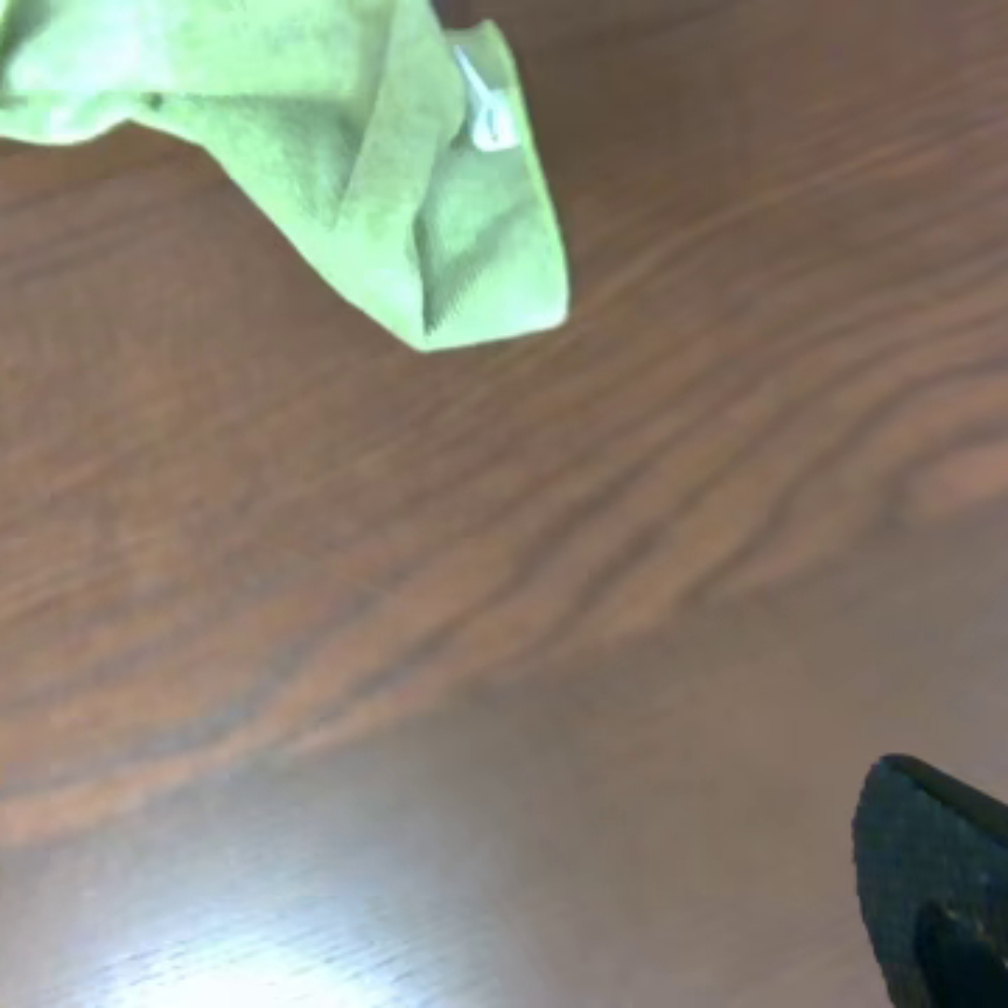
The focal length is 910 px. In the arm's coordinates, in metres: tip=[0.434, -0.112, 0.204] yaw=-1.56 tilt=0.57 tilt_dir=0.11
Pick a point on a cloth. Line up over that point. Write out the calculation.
Cloth: pixel (326, 93)
Going straight down, the gripper lands at: (446, 690)
Error right in the image ≈ -0.037 m
Error up in the image ≈ 0.188 m
Image right, in the arm's axes = (cos(yaw), sin(yaw)) = (cos(-1.56), sin(-1.56)) = (0.011, -1.000)
Image up, in the arm's axes = (-sin(yaw), cos(yaw)) = (1.000, 0.011)
Move = error right × image right + error up × image up = -0.037 × (0.011, -1.000) + 0.188 × (1.000, 0.011) = (0.188, 0.039) m
Target = tip + move = (0.434, -0.112) + (0.188, 0.039) = (0.622, -0.073) m
Length of the move = √(0.188² + 0.039²) = 0.192 m
Lined up to begin with (within 0.02 m)? 0.192 ≥ 0.02, so no
